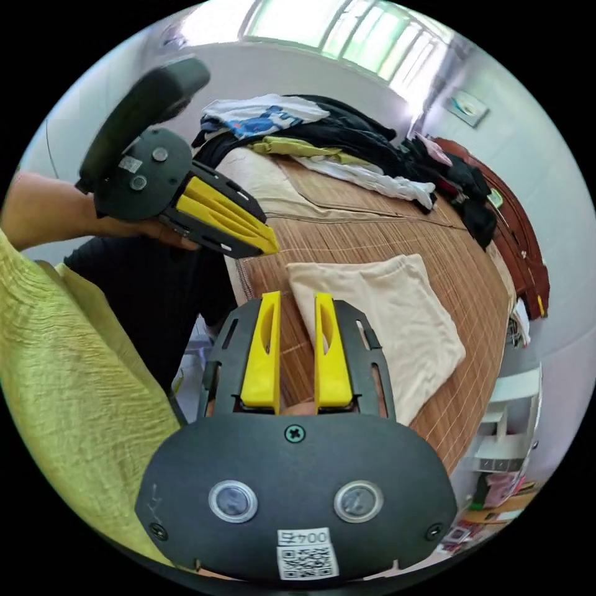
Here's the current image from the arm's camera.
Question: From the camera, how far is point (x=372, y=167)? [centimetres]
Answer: 51.2 centimeters

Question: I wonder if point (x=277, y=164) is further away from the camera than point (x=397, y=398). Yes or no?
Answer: Yes

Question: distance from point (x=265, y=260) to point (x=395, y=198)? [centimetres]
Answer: 65.4 centimeters

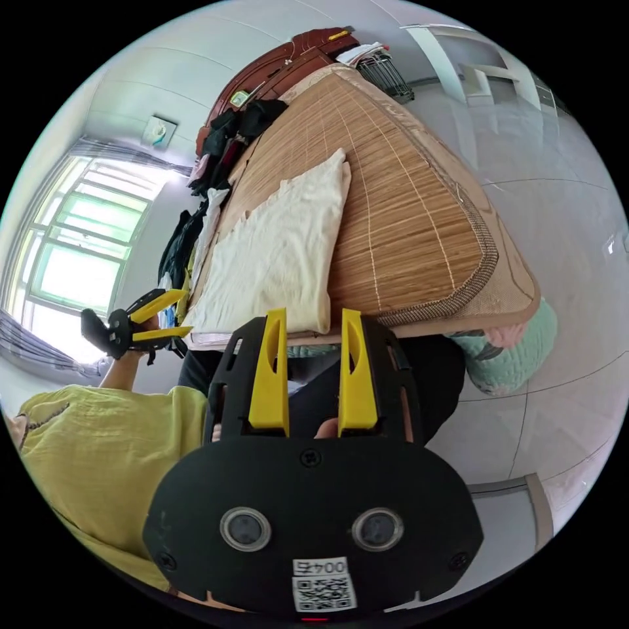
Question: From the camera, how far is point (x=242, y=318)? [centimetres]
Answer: 31.3 centimeters

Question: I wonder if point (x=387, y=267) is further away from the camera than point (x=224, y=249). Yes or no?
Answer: No

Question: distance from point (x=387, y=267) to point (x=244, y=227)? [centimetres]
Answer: 50.8 centimeters

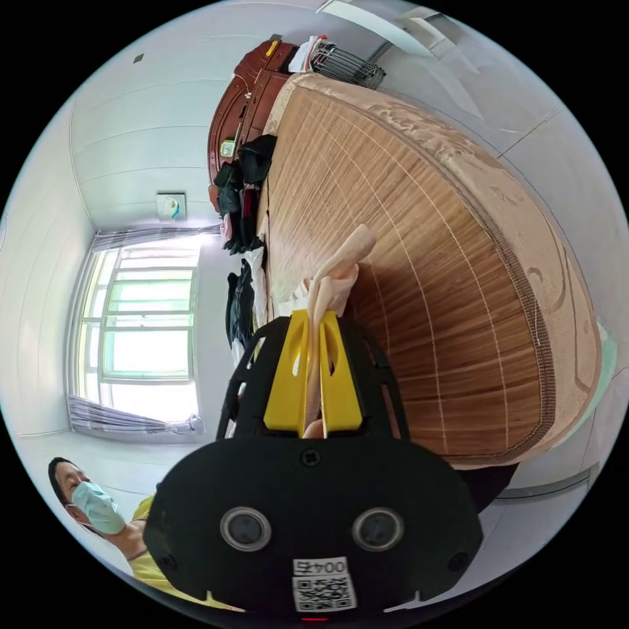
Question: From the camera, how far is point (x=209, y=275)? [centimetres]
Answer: 229.2 centimeters

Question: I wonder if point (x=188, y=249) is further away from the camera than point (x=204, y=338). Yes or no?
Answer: Yes

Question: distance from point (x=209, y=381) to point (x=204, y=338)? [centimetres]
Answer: 54.5 centimeters

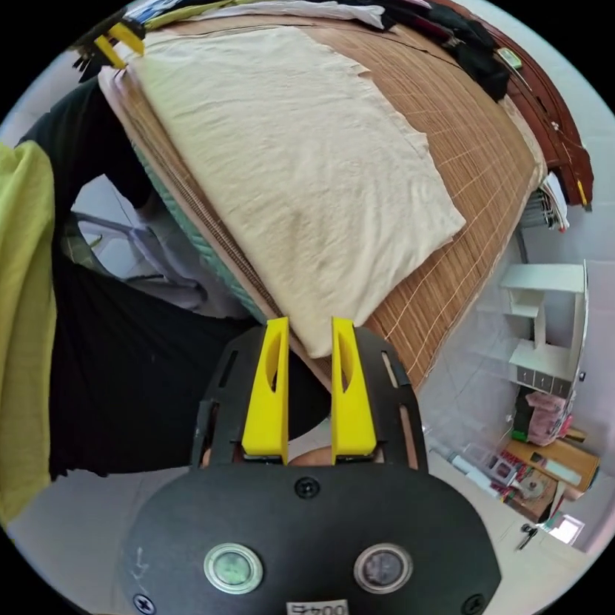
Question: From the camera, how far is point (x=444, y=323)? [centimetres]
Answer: 31.8 centimeters

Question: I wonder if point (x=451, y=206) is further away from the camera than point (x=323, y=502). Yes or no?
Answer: Yes

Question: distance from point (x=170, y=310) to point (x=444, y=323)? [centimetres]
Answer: 43.4 centimeters

